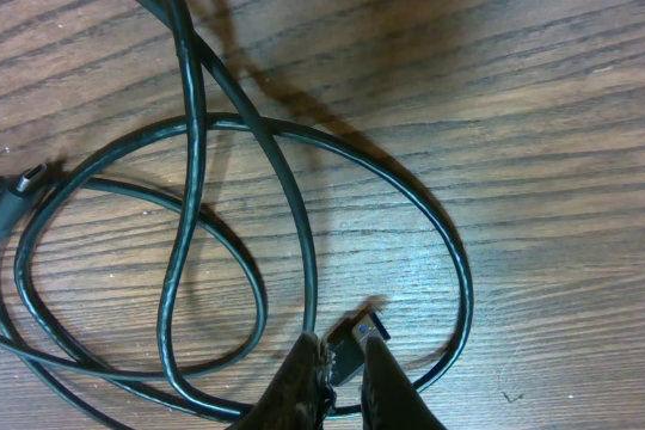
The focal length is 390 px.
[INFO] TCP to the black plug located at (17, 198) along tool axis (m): 0.04
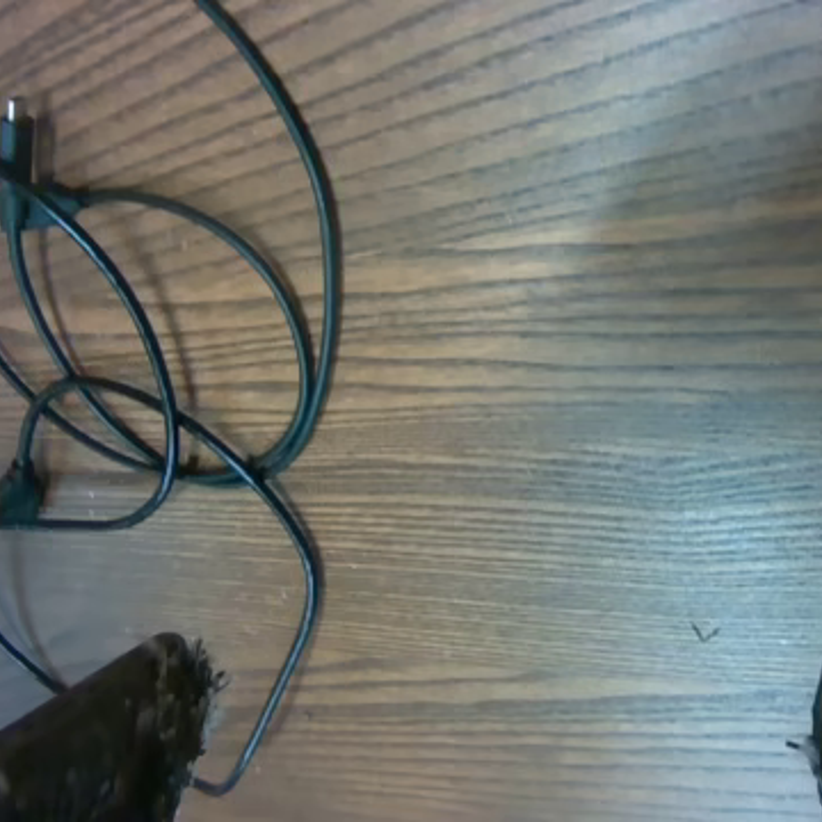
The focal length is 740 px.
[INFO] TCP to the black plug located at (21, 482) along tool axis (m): 0.21
